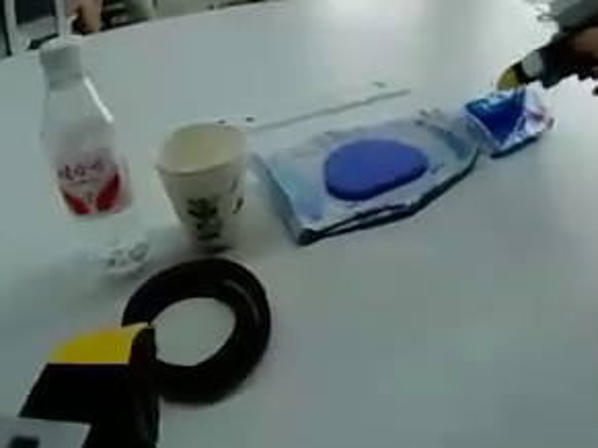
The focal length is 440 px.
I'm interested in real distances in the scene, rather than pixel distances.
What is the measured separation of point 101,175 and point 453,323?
25.2cm

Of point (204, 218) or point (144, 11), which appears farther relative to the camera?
point (144, 11)

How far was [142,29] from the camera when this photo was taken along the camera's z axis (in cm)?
82.9

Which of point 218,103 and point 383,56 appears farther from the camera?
point 383,56

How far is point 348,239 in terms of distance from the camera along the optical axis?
34.8cm

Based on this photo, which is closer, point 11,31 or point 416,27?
point 416,27

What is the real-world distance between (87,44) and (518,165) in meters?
0.830

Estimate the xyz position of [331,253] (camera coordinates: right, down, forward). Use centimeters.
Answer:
(2.5, 2.3, 33.7)

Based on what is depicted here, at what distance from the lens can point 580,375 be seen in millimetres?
231

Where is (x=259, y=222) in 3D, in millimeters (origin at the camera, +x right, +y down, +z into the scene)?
(-33, 0, 367)

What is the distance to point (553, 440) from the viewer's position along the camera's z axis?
202 millimetres

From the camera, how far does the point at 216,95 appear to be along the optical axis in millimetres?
558

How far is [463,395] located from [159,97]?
0.512 metres

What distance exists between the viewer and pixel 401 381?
250 mm

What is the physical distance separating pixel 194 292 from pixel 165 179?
0.082 metres

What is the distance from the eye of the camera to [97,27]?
2035 mm

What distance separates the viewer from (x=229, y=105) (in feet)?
1.751
